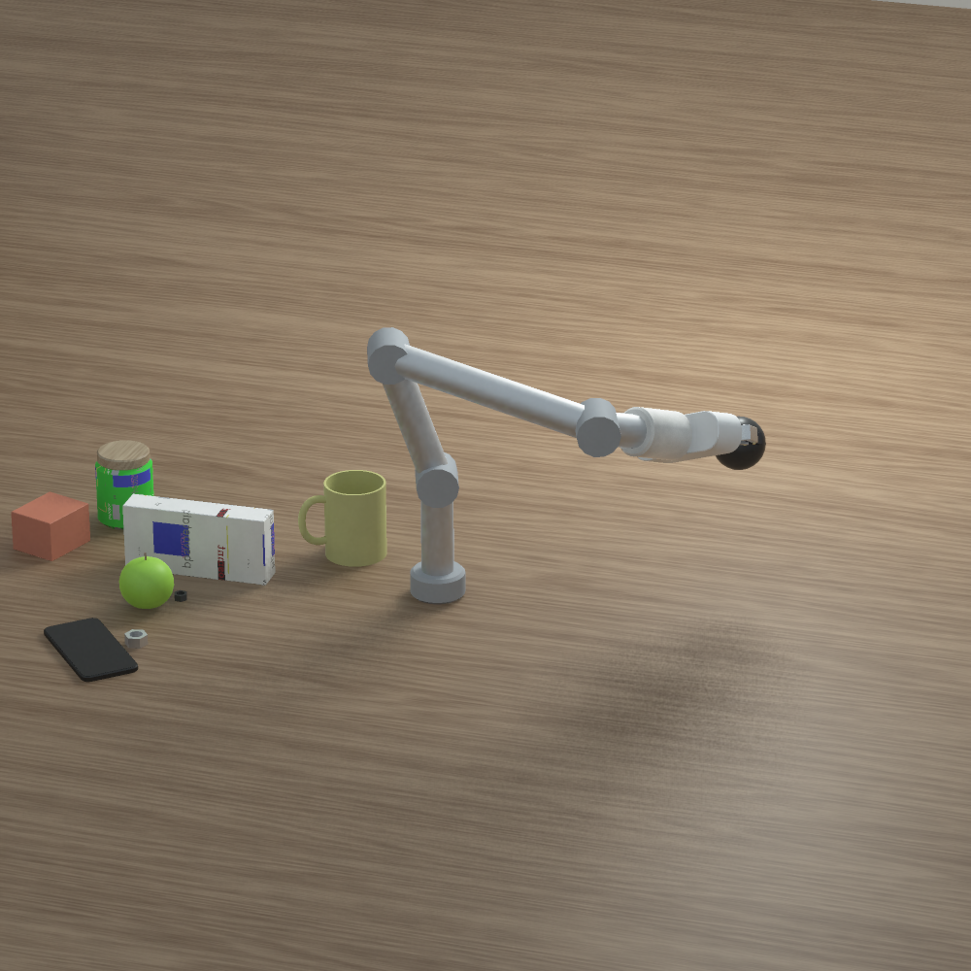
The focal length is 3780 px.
Could you estimate how far the mug at (351, 518) is from the camera?
A) 24.1ft B) 35.9ft C) 16.2ft
C
Please determine how far apart the jar at (121, 479) and the box at (50, 526) are.
A) 0.4ft B) 1.5ft C) 0.8ft
A
Find the distance between the nut at (136, 639) and the camera.
A) 15.6ft B) 10.0ft
A
The jar at (121, 479) — depth?
A) 31.5ft B) 60.1ft C) 16.5ft D) 114.7ft
C
Depth estimate for the box at (50, 526), please.
A) 16.3ft B) 11.1ft
A
Along the viewing direction, how far away is the spot at pixel (732, 398)?
A) 10.7ft B) 18.0ft
B
how far away is the spot at pixel (227, 520) from the camera in this shot
A) 16.1ft B) 35.0ft
A
